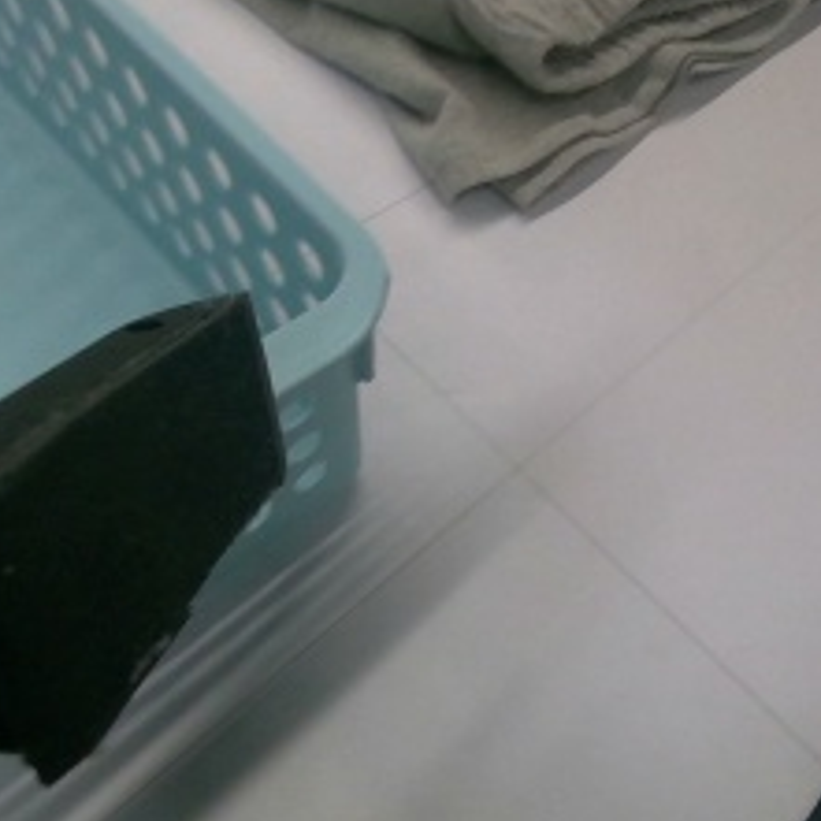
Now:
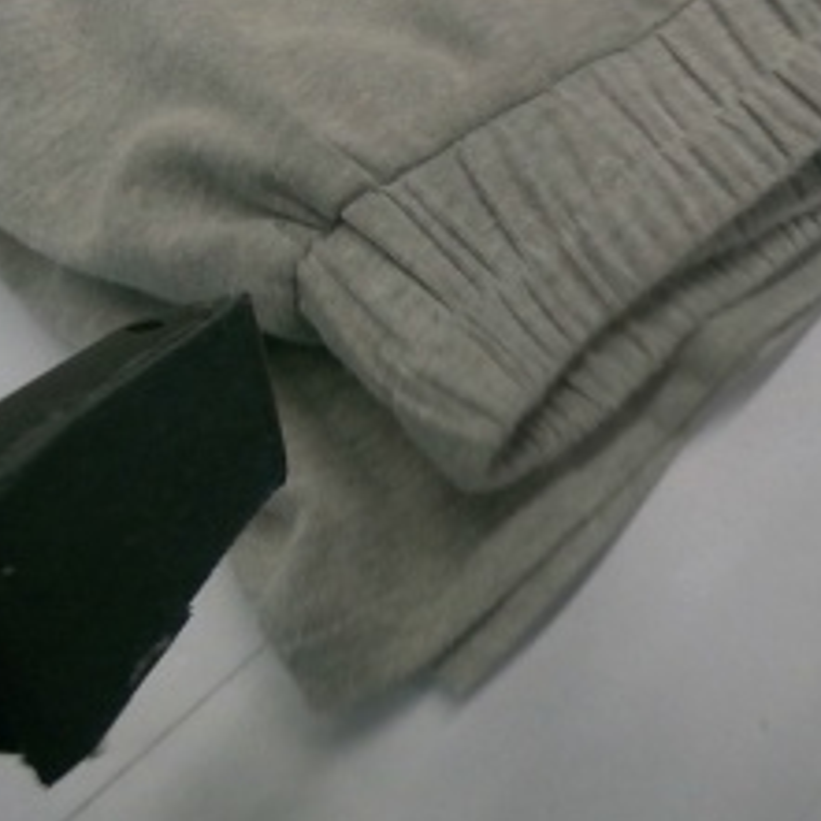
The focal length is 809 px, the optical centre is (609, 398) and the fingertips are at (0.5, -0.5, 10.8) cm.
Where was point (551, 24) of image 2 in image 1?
out of view
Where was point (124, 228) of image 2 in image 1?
out of view
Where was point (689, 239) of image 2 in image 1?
out of view
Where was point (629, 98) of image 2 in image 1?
out of view
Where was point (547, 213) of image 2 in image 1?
out of view
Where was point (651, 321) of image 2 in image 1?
[631, 38]
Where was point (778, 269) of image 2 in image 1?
[706, 31]
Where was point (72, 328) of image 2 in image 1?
[319, 41]
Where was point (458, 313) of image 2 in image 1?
out of view
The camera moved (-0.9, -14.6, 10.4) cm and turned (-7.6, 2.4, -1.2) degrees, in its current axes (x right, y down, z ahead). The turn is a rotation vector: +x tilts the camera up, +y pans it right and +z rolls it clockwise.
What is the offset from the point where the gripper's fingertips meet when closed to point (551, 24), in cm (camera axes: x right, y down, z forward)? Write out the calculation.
In image 1: out of view, so can't triangulate
Depth ~ 15.3 cm
Right of the camera = (x - centre x) * depth / focal length = (551 - 609) * 15.3 / 809 = -1.1 cm
Down from the camera = (y - centre y) * depth / focal length = (24 - 398) * 15.3 / 809 = -7.1 cm
Offset = (right, down, depth) - fingertips = (-1.1, -7.1, 15.3) - (0.5, -0.5, 10.8) = (-1.6, -6.6, 4.5) cm
Between the fingers? no
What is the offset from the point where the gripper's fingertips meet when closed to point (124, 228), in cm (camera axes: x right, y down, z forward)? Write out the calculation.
In image 1: out of view, so can't triangulate
Depth ~ 13.0 cm
Right of the camera = (x - centre x) * depth / focal length = (124 - 609) * 13.0 / 809 = -7.8 cm
Down from the camera = (y - centre y) * depth / focal length = (228 - 398) * 13.0 / 809 = -2.7 cm
Offset = (right, down, depth) - fingertips = (-7.8, -2.7, 13.0) - (0.5, -0.5, 10.8) = (-8.3, -2.2, 2.2) cm
Between the fingers? no
